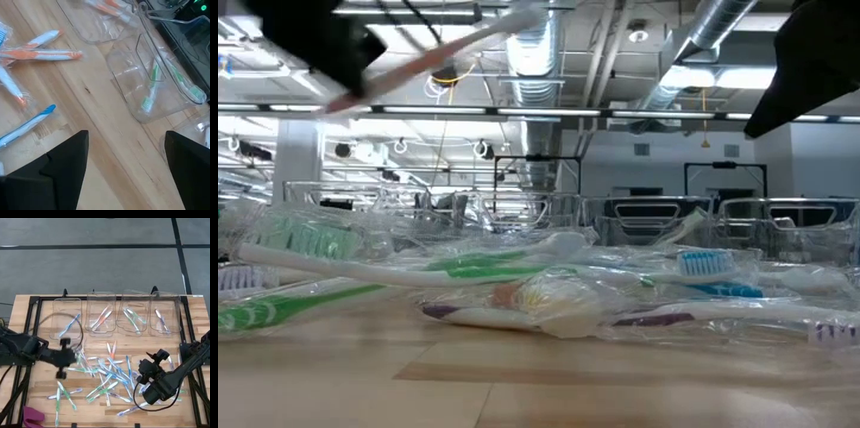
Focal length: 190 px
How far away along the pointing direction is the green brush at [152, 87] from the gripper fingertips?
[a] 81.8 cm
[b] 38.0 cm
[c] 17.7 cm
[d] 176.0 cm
c
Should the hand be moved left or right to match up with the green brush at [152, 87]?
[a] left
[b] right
b
